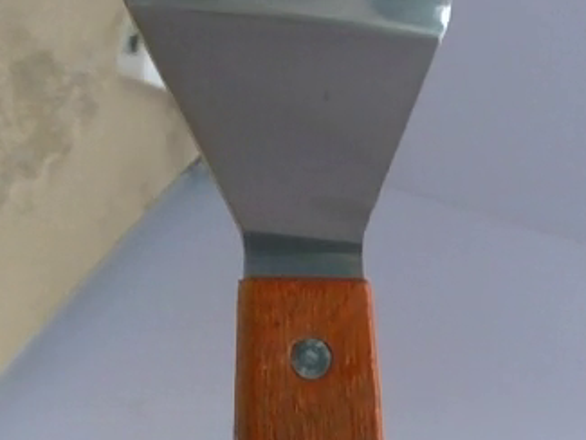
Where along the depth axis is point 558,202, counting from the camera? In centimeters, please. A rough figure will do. 72
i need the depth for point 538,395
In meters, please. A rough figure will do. 0.58
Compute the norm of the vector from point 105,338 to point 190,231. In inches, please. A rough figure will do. 6
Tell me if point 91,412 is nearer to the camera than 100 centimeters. Yes.
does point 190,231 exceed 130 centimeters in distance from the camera No.
